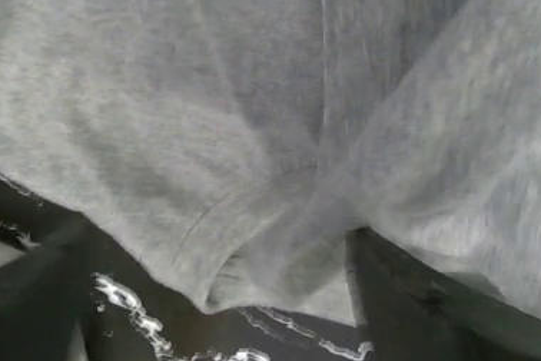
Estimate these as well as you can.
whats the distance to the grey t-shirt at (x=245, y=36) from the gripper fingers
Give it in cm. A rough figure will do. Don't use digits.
six centimetres
